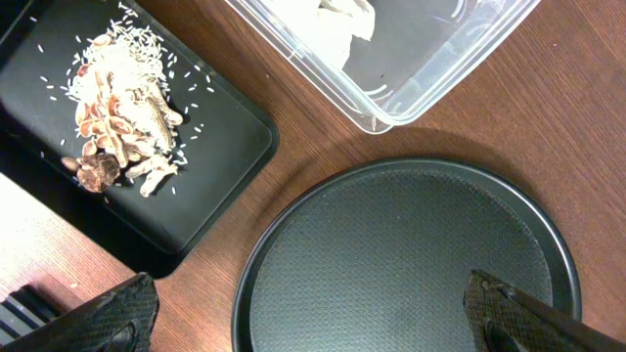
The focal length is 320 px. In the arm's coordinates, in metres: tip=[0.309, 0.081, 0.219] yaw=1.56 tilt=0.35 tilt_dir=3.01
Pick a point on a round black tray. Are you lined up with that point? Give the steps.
Round black tray: pixel (368, 252)
Where the gripper would land: (303, 185)
Error right in the image ~ 0.069 m
Error up in the image ~ -0.070 m
Image right, in the arm's axes = (cos(yaw), sin(yaw)) = (cos(1.56), sin(1.56)) = (0.011, 1.000)
Image up, in the arm's axes = (-sin(yaw), cos(yaw)) = (-1.000, 0.011)
Move = error right * image right + error up * image up = 0.069 * (0.011, 1.000) + (-0.070) * (-1.000, 0.011) = (0.071, 0.068) m
Target = tip + move = (0.309, 0.081) + (0.071, 0.068) = (0.380, 0.149) m
Distance to move = sqrt(0.071**2 + 0.068**2) = 0.098 m
Lined up (within 0.02 m)? 0.098 >= 0.02, so no
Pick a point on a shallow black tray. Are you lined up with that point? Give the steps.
Shallow black tray: pixel (151, 229)
Where the gripper would land: (303, 185)
Error right in the image ~ -0.155 m
Error up in the image ~ -0.046 m
Image right, in the arm's axes = (cos(yaw), sin(yaw)) = (cos(1.56), sin(1.56)) = (0.011, 1.000)
Image up, in the arm's axes = (-sin(yaw), cos(yaw)) = (-1.000, 0.011)
Move = error right * image right + error up * image up = -0.155 * (0.011, 1.000) + (-0.046) * (-1.000, 0.011) = (0.044, -0.156) m
Target = tip + move = (0.309, 0.081) + (0.044, -0.156) = (0.353, -0.075) m
Distance to move = sqrt(0.044**2 + (-0.156)**2) = 0.162 m
Lined up (within 0.02 m)? 0.162 >= 0.02, so no
